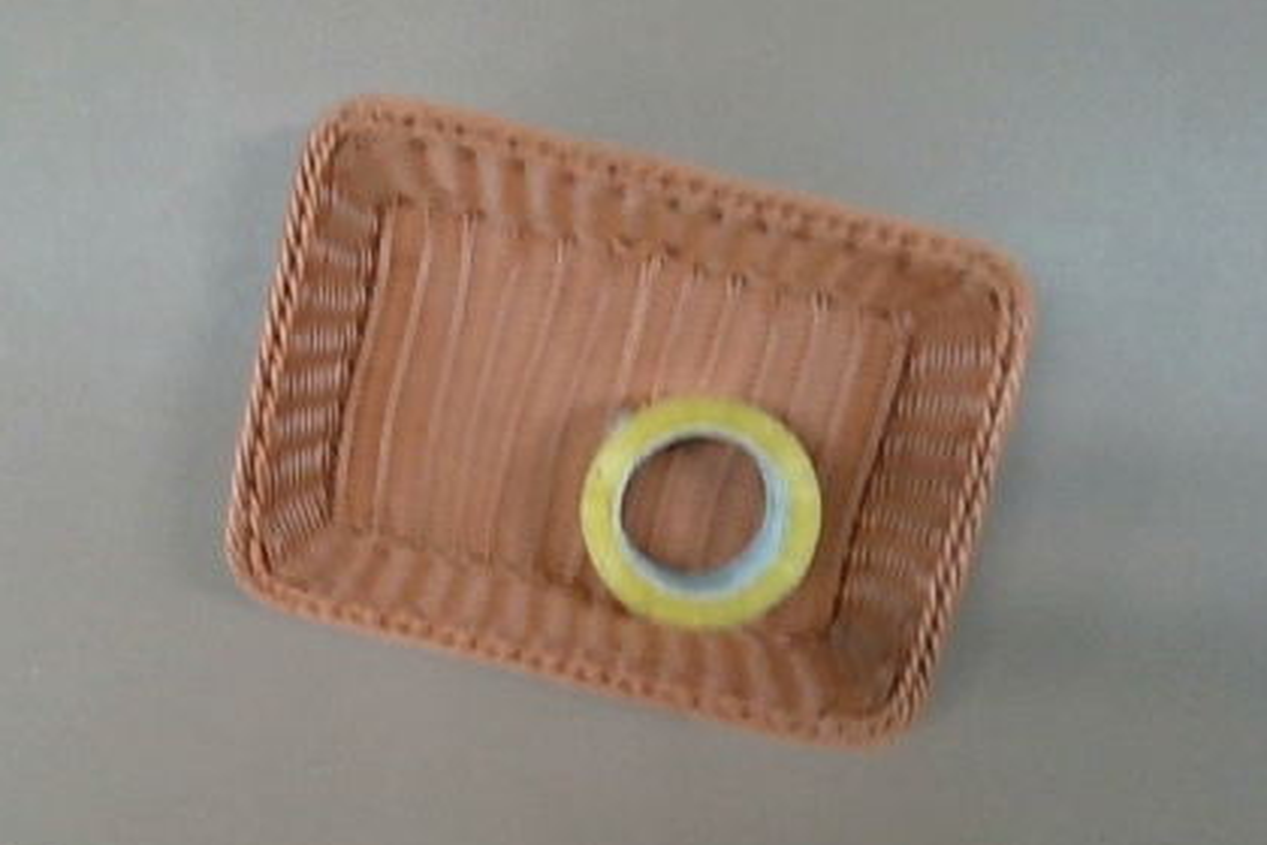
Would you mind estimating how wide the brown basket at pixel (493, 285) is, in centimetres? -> About 34.4 centimetres.
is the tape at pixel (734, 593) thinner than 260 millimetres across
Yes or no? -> yes
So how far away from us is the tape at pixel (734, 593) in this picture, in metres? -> Approximately 0.563 metres.
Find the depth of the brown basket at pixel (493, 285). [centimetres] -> Close to 60.2 centimetres.
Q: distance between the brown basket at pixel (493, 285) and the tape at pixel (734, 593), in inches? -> approx 7.8 inches
